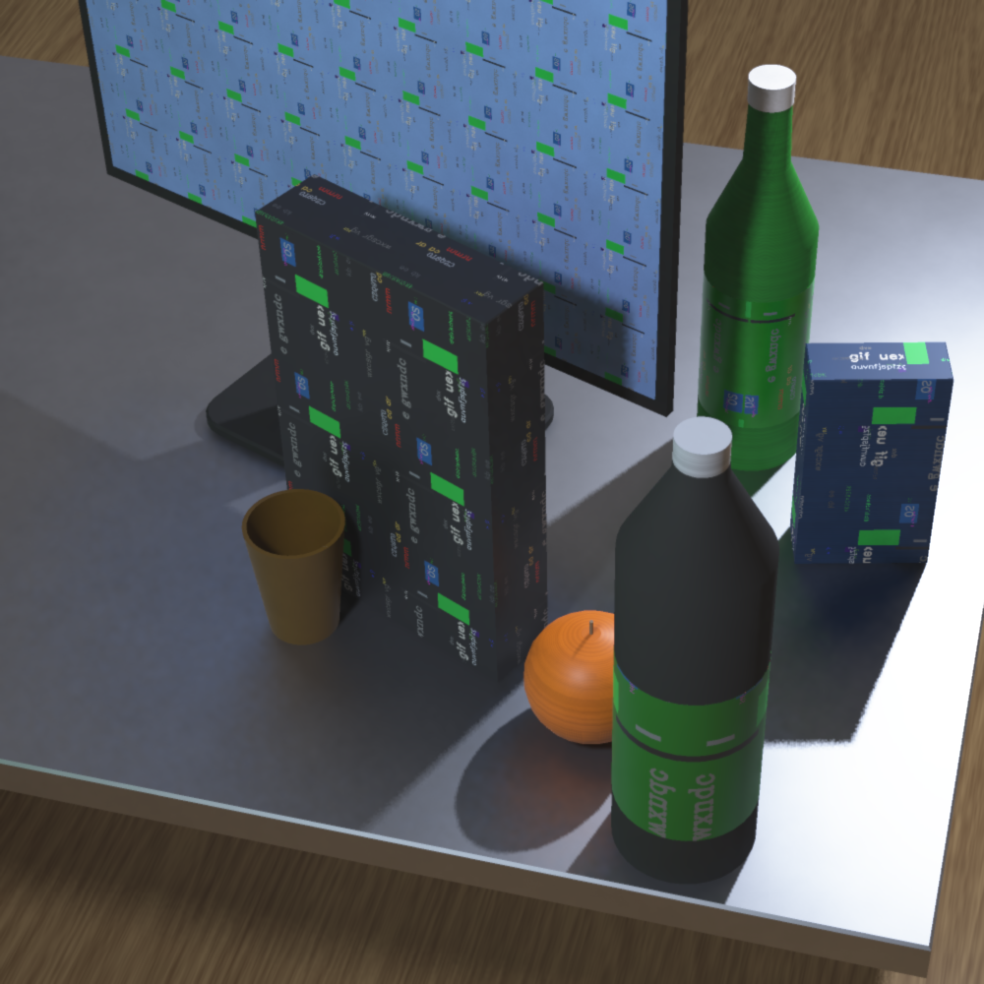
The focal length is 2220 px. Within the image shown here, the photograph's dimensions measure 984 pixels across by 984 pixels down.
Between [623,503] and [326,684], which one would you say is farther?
[623,503]

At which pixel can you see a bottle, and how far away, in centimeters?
(759, 285), 148.3 centimeters

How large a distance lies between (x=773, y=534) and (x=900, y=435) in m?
0.278

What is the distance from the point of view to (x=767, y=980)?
2050 millimetres

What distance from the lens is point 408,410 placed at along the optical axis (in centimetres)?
134.4

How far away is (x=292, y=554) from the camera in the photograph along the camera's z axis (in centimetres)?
148.3

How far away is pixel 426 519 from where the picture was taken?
139.5 centimetres

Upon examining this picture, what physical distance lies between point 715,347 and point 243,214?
13.97 inches

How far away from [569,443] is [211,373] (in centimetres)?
28.5

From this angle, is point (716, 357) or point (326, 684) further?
point (716, 357)

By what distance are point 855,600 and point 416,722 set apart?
1.016 feet

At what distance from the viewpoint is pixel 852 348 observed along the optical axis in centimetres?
143.4

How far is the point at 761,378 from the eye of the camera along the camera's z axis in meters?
1.535

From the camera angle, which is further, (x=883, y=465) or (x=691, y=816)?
(x=883, y=465)

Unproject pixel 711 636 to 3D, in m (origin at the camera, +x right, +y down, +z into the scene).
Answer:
(0.117, 0.076, 1.178)

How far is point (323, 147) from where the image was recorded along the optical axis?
1.506 meters

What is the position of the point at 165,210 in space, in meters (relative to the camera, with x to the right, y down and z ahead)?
(-0.272, -0.235, 1.857)

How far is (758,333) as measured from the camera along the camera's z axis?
1.509 meters
